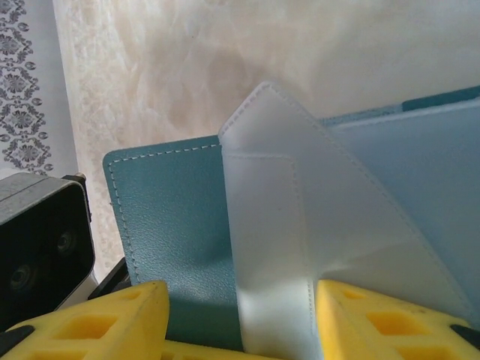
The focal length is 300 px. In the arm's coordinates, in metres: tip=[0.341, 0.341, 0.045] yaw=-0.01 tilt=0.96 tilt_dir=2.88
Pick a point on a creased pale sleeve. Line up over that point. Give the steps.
Creased pale sleeve: at (277, 225)
Spot straight below the gripper: (251, 290)
Gap right in the picture ≈ 0.006 m
Gap up in the picture ≈ 0.024 m
Picture right, in the arm's axes = (cos(yaw), sin(yaw)) = (cos(-0.01), sin(-0.01)) = (1.000, -0.010)
Picture up, in the arm's axes = (-sin(yaw), cos(yaw)) = (0.010, 1.000)
Move = gap right × picture right + gap up × picture up = 0.006 × (1.000, -0.010) + 0.024 × (0.010, 1.000) = (0.006, 0.024) m
Target = tip + move = (0.341, 0.341) + (0.006, 0.024) = (0.347, 0.365) m
Distance to move = √(0.006² + 0.024²) = 0.025 m
Lined up before the move (within 0.02 m)? 0.025 ≥ 0.02, so no
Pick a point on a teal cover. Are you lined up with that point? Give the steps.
Teal cover: at (172, 232)
Spot straight below the gripper: (251, 290)
Gap right in the picture ≈ -0.022 m
Gap up in the picture ≈ 0.017 m
Picture right, in the arm's axes = (cos(yaw), sin(yaw)) = (cos(-0.01), sin(-0.01)) = (1.000, -0.010)
Picture up, in the arm's axes = (-sin(yaw), cos(yaw)) = (0.010, 1.000)
Move = gap right × picture right + gap up × picture up = -0.022 × (1.000, -0.010) + 0.017 × (0.010, 1.000) = (-0.022, 0.017) m
Target = tip + move = (0.341, 0.341) + (-0.022, 0.017) = (0.319, 0.358) m
Distance to move = √((-0.022)² + 0.017²) = 0.028 m
Lined up (within 0.02 m)? 0.028 ≥ 0.02, so no
